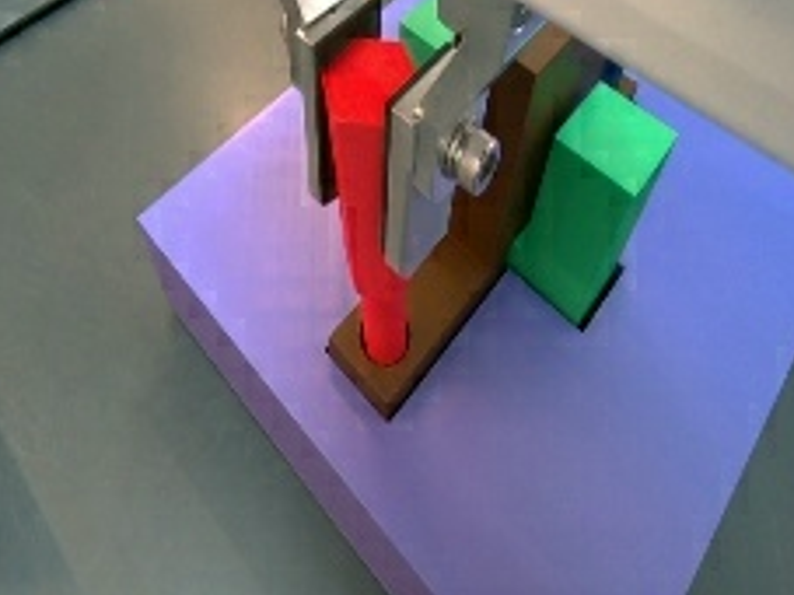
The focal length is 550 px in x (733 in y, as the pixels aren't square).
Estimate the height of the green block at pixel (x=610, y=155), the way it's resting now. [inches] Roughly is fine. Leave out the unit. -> 2
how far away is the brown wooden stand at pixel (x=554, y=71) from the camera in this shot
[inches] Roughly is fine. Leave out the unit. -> 7
